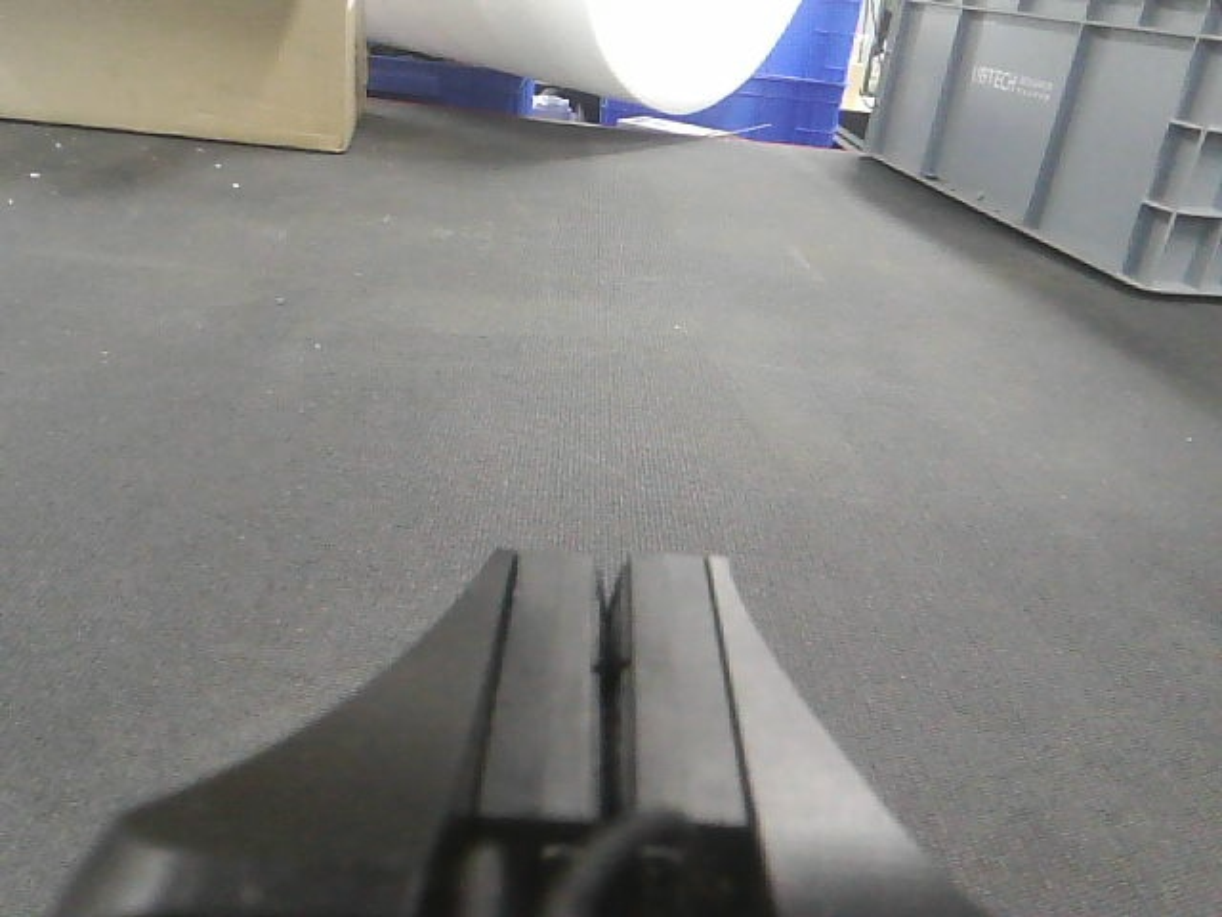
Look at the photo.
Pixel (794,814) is 15.2 centimeters above the table.
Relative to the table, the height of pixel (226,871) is 15.6 centimeters.
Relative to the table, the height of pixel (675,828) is 15.1 centimeters.
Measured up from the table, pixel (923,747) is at 0.0 centimeters.
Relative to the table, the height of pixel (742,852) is 15.2 centimeters.
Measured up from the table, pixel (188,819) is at 15.3 centimeters.
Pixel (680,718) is 14.9 centimeters above the table.
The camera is 20.7 centimeters above the table.
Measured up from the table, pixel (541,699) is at 14.8 centimeters.
